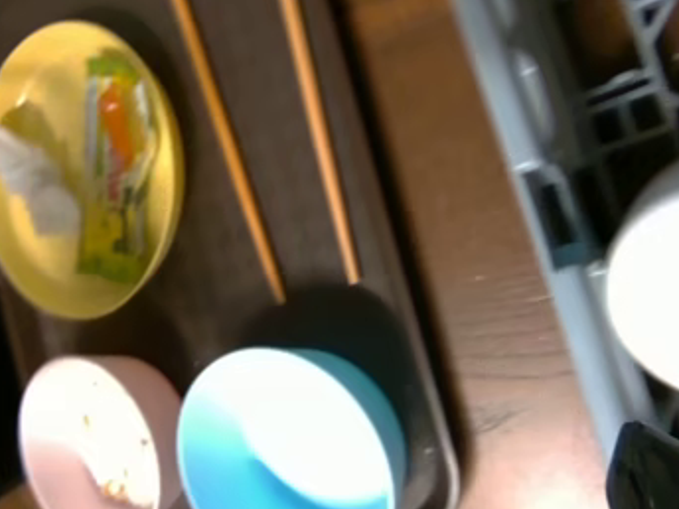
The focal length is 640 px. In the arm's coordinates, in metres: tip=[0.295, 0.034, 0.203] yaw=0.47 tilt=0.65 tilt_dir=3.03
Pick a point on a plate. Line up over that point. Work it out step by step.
Plate: at (77, 271)
Spot straight below the gripper: (548, 293)
Gap right in the picture ≈ -0.267 m
Gap up in the picture ≈ -0.007 m (measured parallel to the ground, though from here the point appears above the landing spot)
Picture right, in the arm's axes = (cos(yaw), sin(yaw)) = (cos(0.47), sin(0.47)) = (0.892, 0.453)
Picture up, in the arm's axes = (-sin(yaw), cos(yaw)) = (-0.453, 0.892)
Move = gap right · picture right + gap up · picture up = -0.267 · (0.892, 0.453) + (-0.007) · (-0.453, 0.892) = (-0.235, -0.127) m
Target = tip + move = (0.295, 0.034) + (-0.235, -0.127) = (0.060, -0.093) m
Distance to move = √((-0.235)² + (-0.127)²) = 0.267 m
Already lined up (within 0.02 m)? 0.267 ≥ 0.02, so no
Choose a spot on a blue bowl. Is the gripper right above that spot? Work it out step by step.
Blue bowl: at (289, 435)
Spot straight below the gripper: (548, 293)
Gap right in the picture ≈ -0.128 m
Gap up in the picture ≈ -0.089 m
Picture right, in the arm's axes = (cos(yaw), sin(yaw)) = (cos(0.47), sin(0.47)) = (0.892, 0.453)
Picture up, in the arm's axes = (-sin(yaw), cos(yaw)) = (-0.453, 0.892)
Move = gap right · picture right + gap up · picture up = -0.128 · (0.892, 0.453) + (-0.089) · (-0.453, 0.892) = (-0.074, -0.137) m
Target = tip + move = (0.295, 0.034) + (-0.074, -0.137) = (0.221, -0.103) m
Distance to move = √((-0.074)² + (-0.137)²) = 0.156 m
Lined up (within 0.02 m)? 0.156 ≥ 0.02, so no
